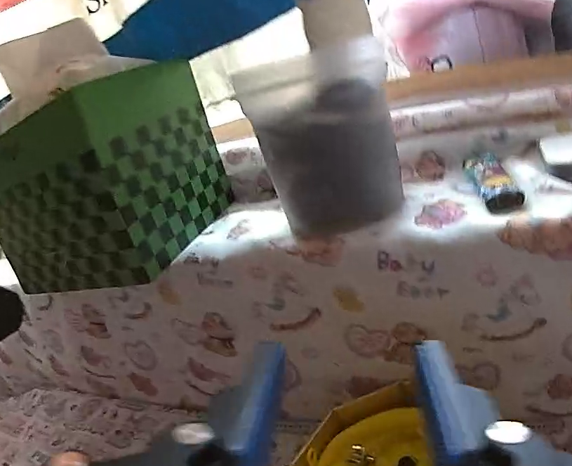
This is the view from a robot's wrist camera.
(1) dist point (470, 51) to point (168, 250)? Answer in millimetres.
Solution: 297
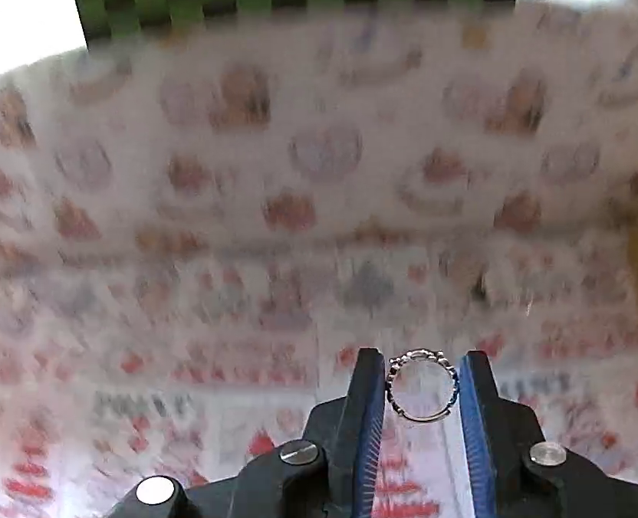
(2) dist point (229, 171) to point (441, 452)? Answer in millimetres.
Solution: 172
